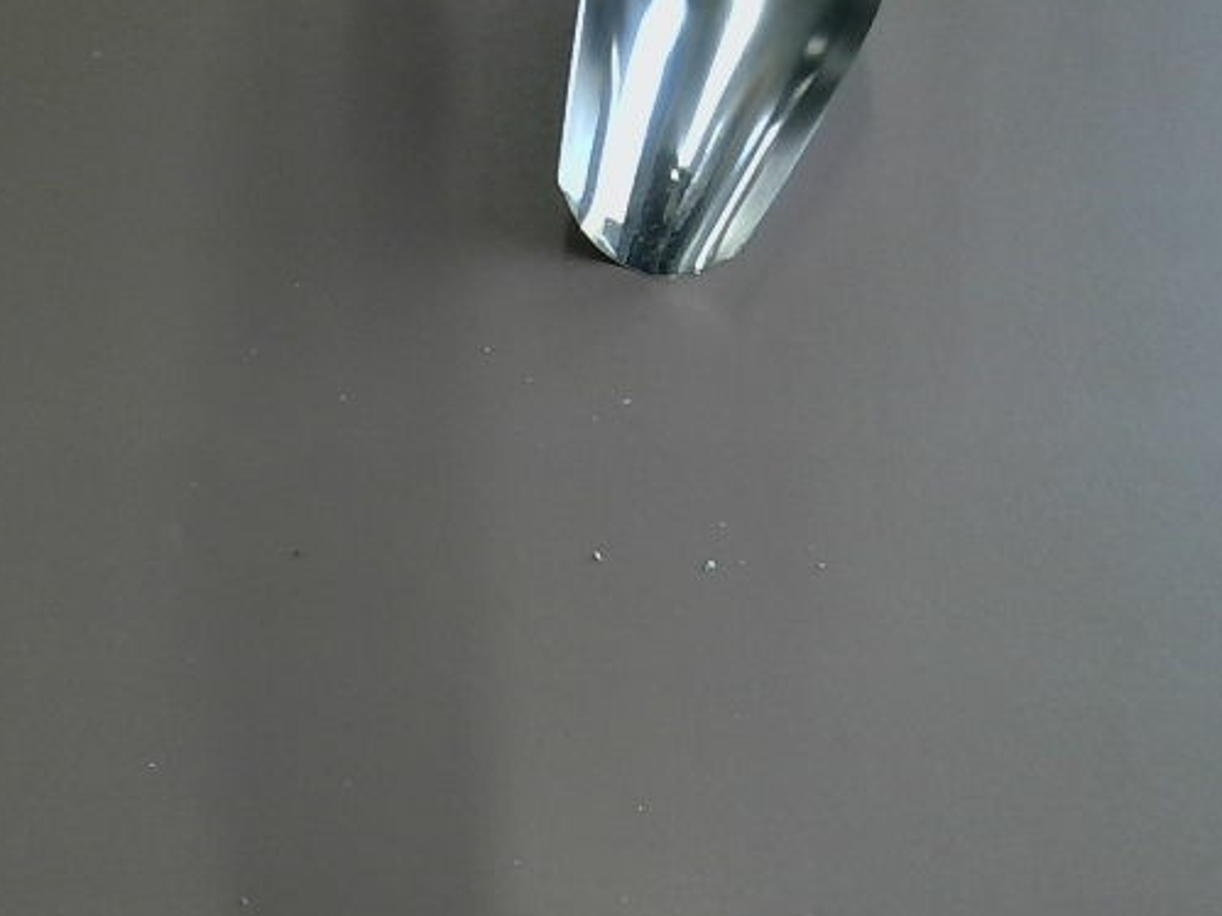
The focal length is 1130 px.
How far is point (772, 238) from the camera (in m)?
0.40
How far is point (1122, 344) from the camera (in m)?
0.39
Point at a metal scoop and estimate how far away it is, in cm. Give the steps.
Position in the image: (723, 23)
Edges: (571, 67), (826, 101)
Size in pixels = sqrt((826 - 571)**2 + (101 - 67)**2) = 257 px
Physical size ~ 8.6 cm
Depth = focal length * physical size / size in pixels = 1130 * 8.6 / 257 = 37.8 cm
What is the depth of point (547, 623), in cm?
39.6
